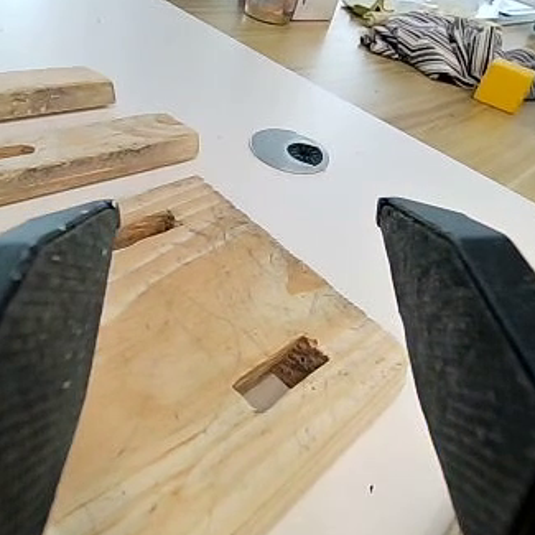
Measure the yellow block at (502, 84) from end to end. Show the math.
Real span ≈ 4.9 cm
Edge pixels: (484, 75), (527, 96)
Span in the image = √((527 − 484)² + (96 − 75)²) = 48 px
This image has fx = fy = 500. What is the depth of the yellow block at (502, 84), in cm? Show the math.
Distance = focal length × real span ÷ span in the image = 500 × 4.9 ÷ 48 = 51.0 cm
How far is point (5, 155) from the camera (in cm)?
26.4
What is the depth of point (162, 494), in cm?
12.7
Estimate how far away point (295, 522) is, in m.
0.150
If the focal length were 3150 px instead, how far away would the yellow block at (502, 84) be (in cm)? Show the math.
Distance = focal length × real span ÷ span in the image = 3150 × 4.9 ÷ 48 = 321.6 cm
